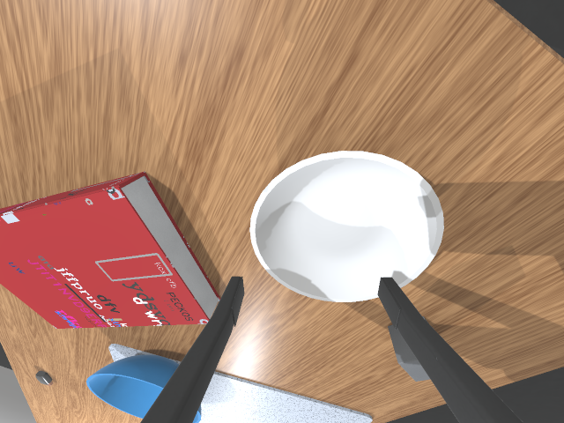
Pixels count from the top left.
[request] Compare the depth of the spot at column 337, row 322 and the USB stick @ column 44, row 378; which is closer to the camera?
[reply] The spot at column 337, row 322
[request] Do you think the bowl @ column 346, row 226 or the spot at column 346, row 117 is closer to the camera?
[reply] The spot at column 346, row 117
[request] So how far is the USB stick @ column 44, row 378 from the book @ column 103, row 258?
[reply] 41.6 centimetres
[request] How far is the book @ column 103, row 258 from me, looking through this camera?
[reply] 15.2 centimetres
